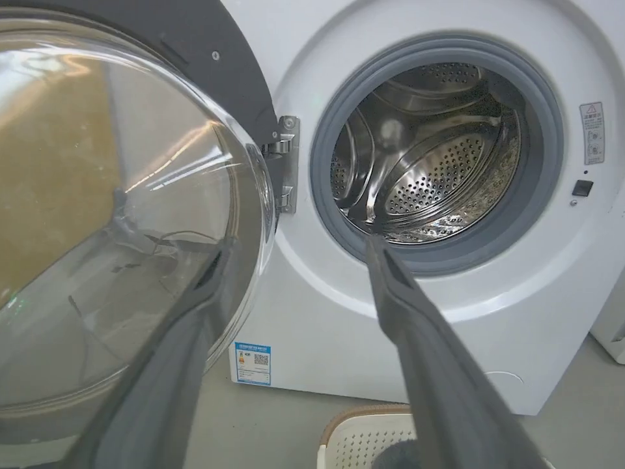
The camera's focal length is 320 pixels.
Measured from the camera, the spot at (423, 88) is 69.6 cm away.
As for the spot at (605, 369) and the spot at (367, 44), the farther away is the spot at (605, 369).
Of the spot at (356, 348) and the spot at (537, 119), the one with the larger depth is the spot at (356, 348).
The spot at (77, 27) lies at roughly 19.4 cm from the camera.
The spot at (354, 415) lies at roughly 46.5 cm from the camera.
